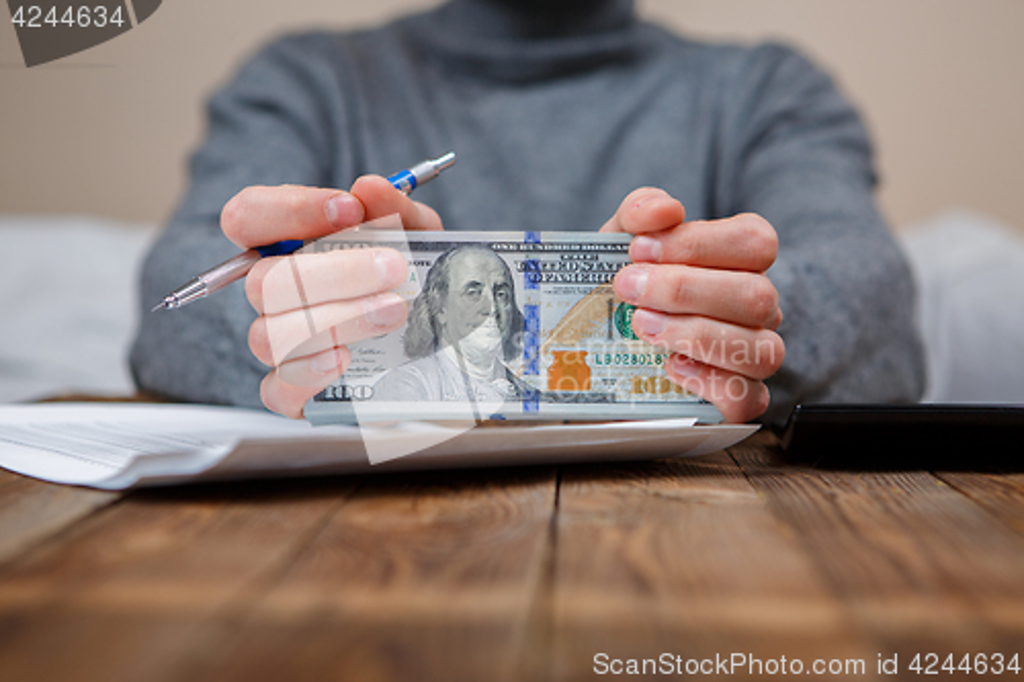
camera-to-hundred dollar bill at pixel (506, 336) distance: 28.6 cm.
depth to the ballpoint pen: 27.8 cm.
Euclidean point (1012, 441)–the hundred dollar bill at pixel (506, 336): 18.8 cm.
point (1012, 441) depth (from camera): 25.8 cm.
camera range to point (459, 267): 28.1 cm.
point (898, 416) depth value: 25.3 cm.
